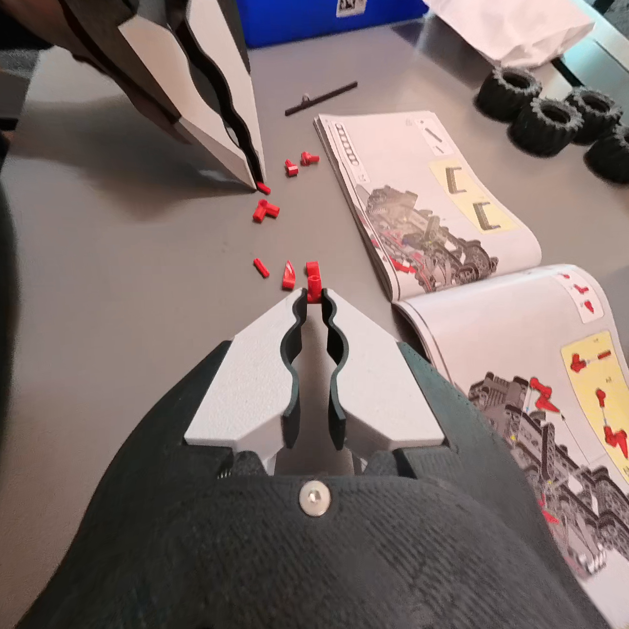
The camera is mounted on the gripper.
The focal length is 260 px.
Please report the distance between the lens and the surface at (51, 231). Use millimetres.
It's 179 millimetres away.
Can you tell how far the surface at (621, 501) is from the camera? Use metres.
Roughly 0.148 metres.
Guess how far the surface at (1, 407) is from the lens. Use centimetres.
Its depth is about 13.8 centimetres.
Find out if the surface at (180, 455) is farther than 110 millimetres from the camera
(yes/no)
no
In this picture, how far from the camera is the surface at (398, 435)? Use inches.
That's 2.5 inches.
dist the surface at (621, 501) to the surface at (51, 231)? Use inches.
approx 15.3 inches
